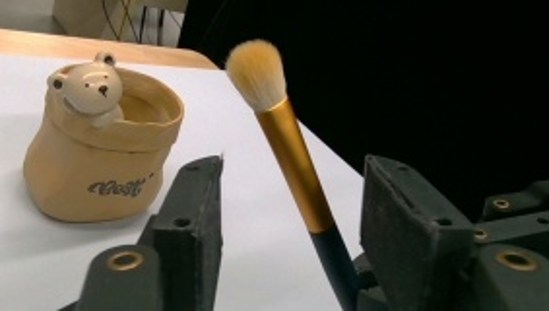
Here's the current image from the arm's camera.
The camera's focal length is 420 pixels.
Operator: So how far away from us is the small bear @ (90, 90) in this picture, in inches?
Robot: approx. 7.8 inches
Operator: What's the length of the vector from the makeup brush @ (288, 142) to the small bear @ (90, 90), in inches?
Robot: approx. 5.9 inches
Operator: Give me the depth of the point at (177, 98). (Unit: inches)
Robot: approx. 10.6 inches
